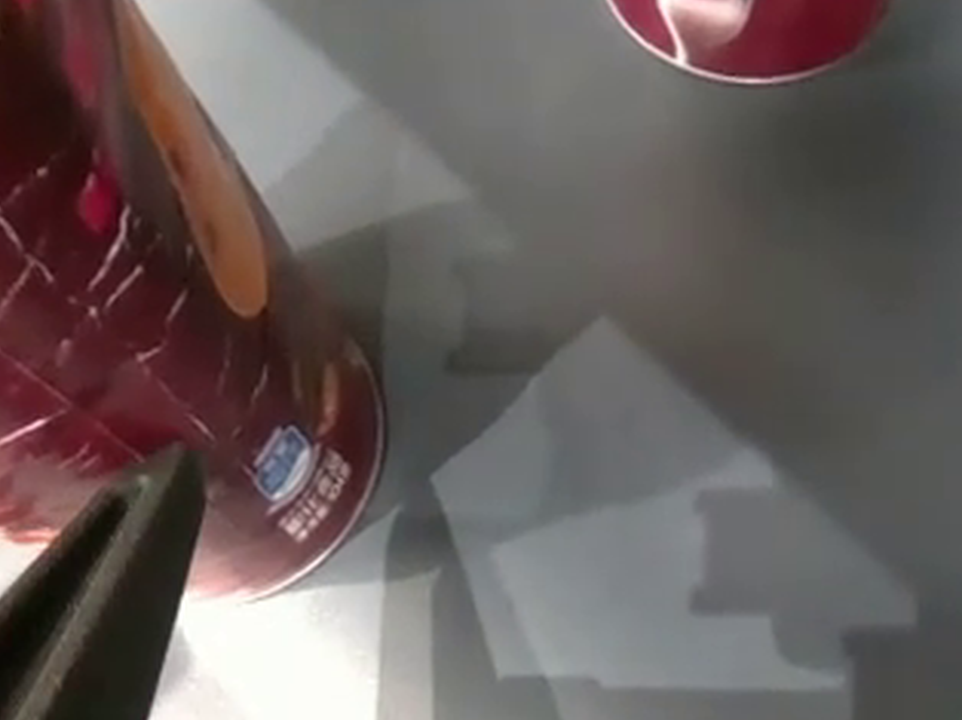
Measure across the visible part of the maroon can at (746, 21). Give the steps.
True size ≈ 5.6 cm
Endpoints: (623, 21), (877, 21)
Size in pixels = 877 − 623 = 254 px
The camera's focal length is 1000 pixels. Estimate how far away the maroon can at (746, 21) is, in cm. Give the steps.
Distance = focal length × true size / size in pixels = 1000 × 5.6 / 254 = 22.0 cm
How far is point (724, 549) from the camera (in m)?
0.207
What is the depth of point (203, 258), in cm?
11.9
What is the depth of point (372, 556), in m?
0.208
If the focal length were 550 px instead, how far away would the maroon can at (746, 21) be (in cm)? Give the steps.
Distance = focal length × true size / size in pixels = 550 × 5.6 / 254 = 12.1 cm
